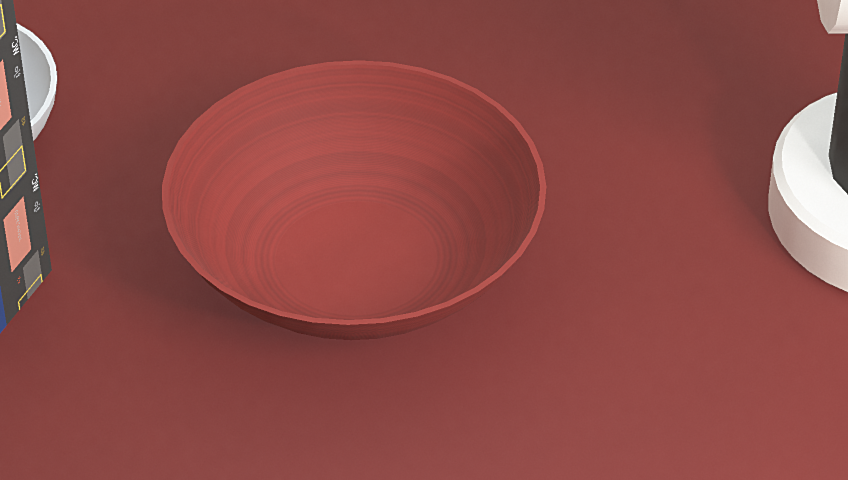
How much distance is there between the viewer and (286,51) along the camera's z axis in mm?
1428

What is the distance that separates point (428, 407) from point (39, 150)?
26.8 centimetres

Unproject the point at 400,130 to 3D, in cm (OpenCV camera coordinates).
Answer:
(-1.2, -5.5, 134.5)

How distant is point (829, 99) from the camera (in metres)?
1.35

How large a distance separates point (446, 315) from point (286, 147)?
155 mm

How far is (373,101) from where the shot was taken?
134.6cm

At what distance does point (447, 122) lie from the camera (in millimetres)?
1336

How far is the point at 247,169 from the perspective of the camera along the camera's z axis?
52.34 inches

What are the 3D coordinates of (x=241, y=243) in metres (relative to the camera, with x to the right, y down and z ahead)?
(-0.090, 0.002, 1.309)

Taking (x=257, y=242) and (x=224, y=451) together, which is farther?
(x=257, y=242)

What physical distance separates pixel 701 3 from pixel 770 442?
318 millimetres

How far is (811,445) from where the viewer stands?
122.8 centimetres

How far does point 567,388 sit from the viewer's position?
1.25 metres

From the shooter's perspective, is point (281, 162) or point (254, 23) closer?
point (281, 162)

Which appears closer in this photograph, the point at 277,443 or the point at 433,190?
the point at 277,443

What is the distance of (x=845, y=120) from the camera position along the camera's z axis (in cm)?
127.4

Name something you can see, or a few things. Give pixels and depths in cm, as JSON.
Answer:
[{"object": "bowl", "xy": [354, 197], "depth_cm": 134.0}]

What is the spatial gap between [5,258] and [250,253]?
0.403 feet
